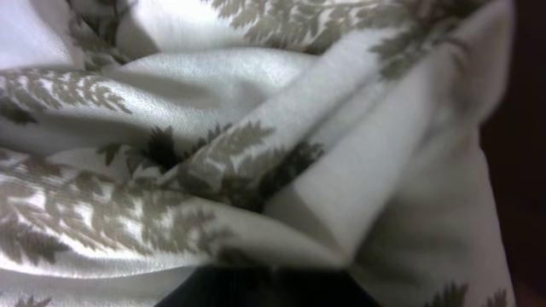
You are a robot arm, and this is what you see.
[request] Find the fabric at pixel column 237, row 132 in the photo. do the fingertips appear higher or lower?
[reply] lower
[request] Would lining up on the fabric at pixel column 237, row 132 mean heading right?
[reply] nope
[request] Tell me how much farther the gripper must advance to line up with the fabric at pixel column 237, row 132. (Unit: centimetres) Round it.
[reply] 1cm
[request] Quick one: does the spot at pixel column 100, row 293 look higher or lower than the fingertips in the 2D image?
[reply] lower
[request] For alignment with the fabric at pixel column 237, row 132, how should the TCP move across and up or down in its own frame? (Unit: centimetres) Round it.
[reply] left: 1cm; up: 4cm
